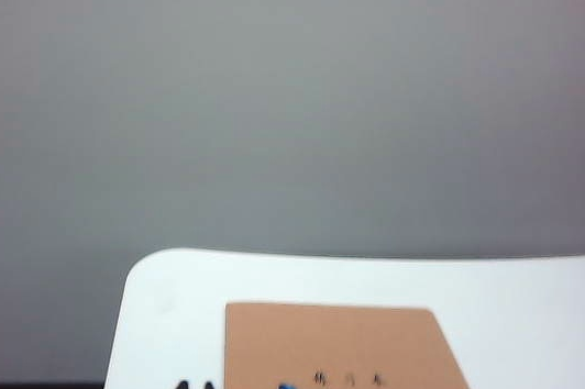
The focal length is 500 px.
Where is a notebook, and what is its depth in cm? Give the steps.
Location: (381, 365)
Edge pixels: (224, 383), (466, 383)
Size in the image = 466 - 224 = 242 px
Real size ≈ 17.9 cm
Distance = focal length · real size / size in the image = 500 · 17.9 / 242 = 37.0 cm
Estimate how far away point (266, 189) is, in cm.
85.6
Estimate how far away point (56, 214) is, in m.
0.87
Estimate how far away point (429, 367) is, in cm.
38.3
